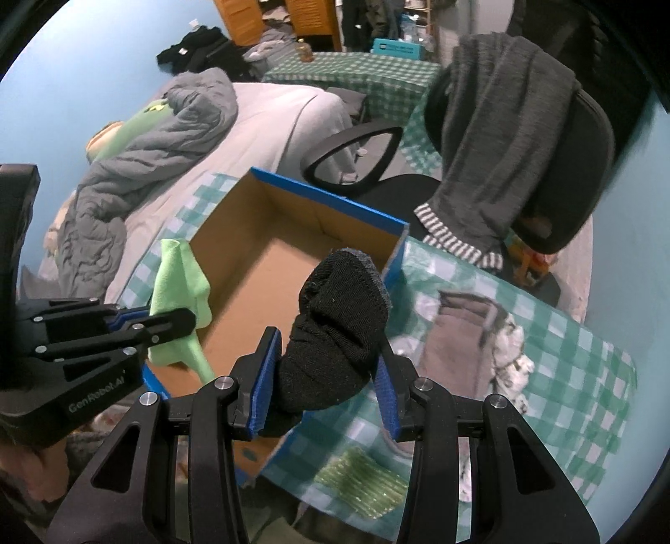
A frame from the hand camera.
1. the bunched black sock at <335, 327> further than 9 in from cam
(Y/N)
N
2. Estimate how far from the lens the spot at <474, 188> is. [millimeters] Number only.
508
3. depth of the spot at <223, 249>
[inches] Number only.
13.8
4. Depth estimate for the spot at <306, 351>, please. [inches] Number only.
3.9
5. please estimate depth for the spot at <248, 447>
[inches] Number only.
9.8
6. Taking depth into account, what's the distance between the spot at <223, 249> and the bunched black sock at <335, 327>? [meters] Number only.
0.294
